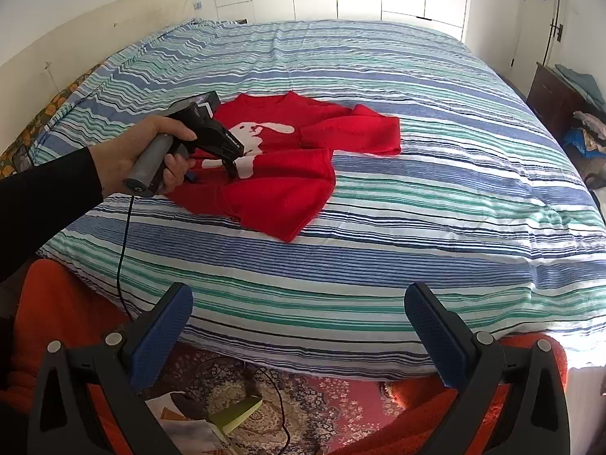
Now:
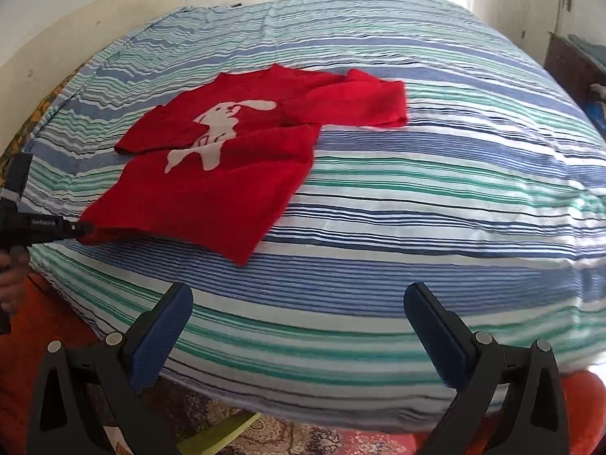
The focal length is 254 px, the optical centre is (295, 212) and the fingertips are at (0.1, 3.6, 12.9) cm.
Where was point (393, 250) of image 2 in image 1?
[388, 243]
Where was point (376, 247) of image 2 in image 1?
[376, 241]
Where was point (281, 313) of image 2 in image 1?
[313, 284]
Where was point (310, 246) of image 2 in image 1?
[330, 239]
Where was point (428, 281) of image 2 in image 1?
[414, 264]
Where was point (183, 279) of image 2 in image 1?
[228, 263]
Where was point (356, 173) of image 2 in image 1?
[362, 189]
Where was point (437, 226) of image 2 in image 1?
[420, 229]
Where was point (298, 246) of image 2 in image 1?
[322, 239]
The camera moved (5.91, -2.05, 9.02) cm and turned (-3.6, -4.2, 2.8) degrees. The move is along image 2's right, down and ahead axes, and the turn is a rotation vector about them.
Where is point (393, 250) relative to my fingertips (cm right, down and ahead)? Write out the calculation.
Same point in image 1: (388, 243)
Lens distortion: small
With the camera's turn undone = (388, 243) rotated by (3.6, 4.2, -2.8) degrees = (410, 222)
Parallax in y = 222 - 250 = -28 px
Pixels from centre = 222 - 212 = 10 px
Depth = (focal length × move down - pixels from centre × move ahead) / parallax = (254 × (-2.05) - 10 × 9.02) / (-28) = (-520.7 - 90.2) / (-28) = -610.9 / (-28) = 21.8 cm
Right of the camera ≈ 8.9 cm
Down from the camera ≈ 3.4 cm
From the fingertips = (right, down, depth) - fingertips = (8.9, 3.4, 21.8) - (0.1, 3.6, 12.9) = (8.8, -0.2, 8.9) cm
Is that point where the fingertips would close? no
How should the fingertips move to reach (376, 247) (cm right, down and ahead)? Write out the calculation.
Same point in image 1: (376, 241)
Lens distortion: small
With the camera's turn undone = (376, 241) rotated by (3.6, 4.2, -2.8) degrees = (398, 221)
Parallax in y = 221 - 247 = -26 px
Pixels from centre = 221 - 212 = 9 px
Depth = (focal length × move down - pixels from centre × move ahead) / parallax = (254 × (-2.05) - 9 × 9.02) / (-26) = (-520.7 - 81.18) / (-26) = -601.88 / (-26) = 23.1 cm
Right of the camera ≈ 7.7 cm
Down from the camera ≈ 3.3 cm
From the fingertips = (right, down, depth) - fingertips = (7.7, 3.3, 23.1) - (0.1, 3.6, 12.9) = (7.6, -0.3, 10.2) cm
Is that point where the fingertips would close? no
